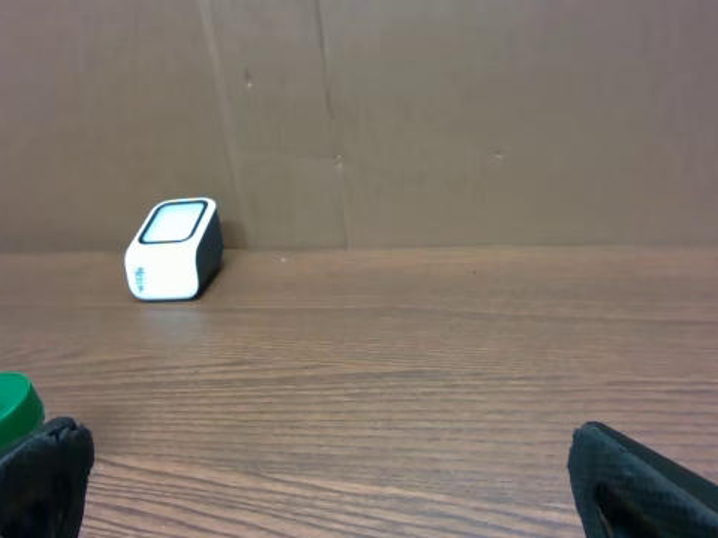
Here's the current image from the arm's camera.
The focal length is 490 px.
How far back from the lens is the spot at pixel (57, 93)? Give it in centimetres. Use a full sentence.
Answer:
The spot at pixel (57, 93) has a depth from the camera of 65.9 centimetres.
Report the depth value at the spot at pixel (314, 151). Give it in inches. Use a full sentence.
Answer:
The distance between the lens and the spot at pixel (314, 151) is 24.0 inches.
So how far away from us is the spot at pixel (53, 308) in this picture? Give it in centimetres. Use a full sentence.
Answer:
The range from the camera to the spot at pixel (53, 308) is 57.9 centimetres.
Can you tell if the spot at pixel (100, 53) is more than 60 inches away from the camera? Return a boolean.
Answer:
false
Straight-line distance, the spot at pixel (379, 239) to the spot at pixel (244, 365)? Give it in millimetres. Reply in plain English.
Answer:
Straight-line distance, the spot at pixel (379, 239) to the spot at pixel (244, 365): 276 millimetres.
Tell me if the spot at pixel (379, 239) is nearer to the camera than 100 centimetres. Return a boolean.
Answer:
true
